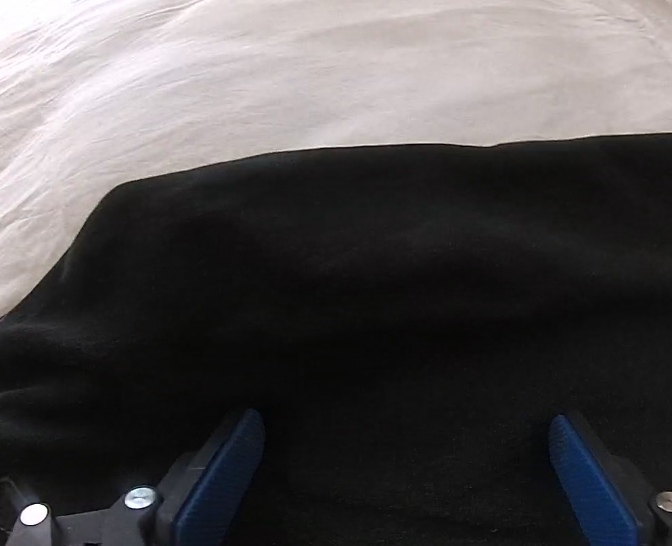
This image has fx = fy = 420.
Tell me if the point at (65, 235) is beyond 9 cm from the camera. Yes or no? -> yes
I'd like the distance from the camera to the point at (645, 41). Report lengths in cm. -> Roughly 30.8 cm.
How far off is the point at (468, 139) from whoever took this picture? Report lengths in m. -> About 0.171 m from the camera.
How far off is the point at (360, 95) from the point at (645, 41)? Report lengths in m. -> Roughly 0.376 m in a straight line.
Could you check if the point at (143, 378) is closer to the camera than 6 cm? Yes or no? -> no
